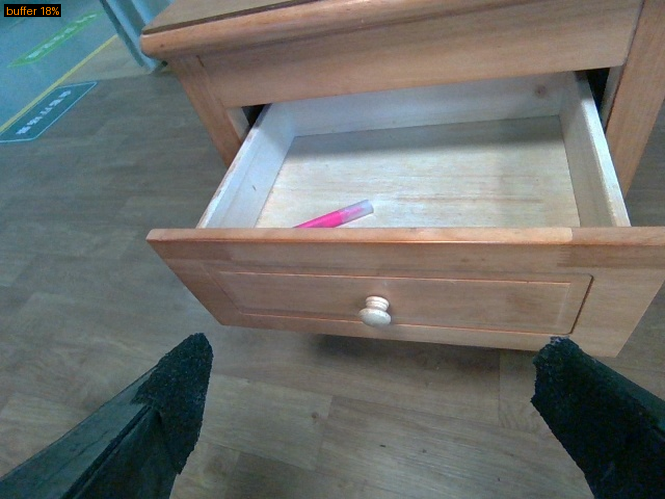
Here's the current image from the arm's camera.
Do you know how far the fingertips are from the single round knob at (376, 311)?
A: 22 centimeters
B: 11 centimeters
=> A
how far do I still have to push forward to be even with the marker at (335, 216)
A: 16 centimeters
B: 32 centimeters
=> B
